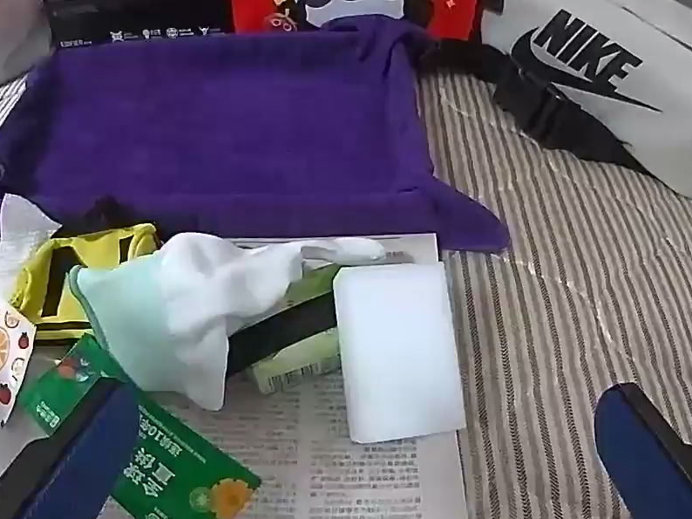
[request] Someone facing the camera is told to glance toward the green packet located at (179, 485). With 12 o'clock straight ahead, should they glance nearer 9 o'clock or 3 o'clock?
[reply] 3 o'clock
[request] If this photo were rotated 90 degrees clockwise, would the green packet located at (179, 485) end up nearer the bottom or top?
[reply] Top
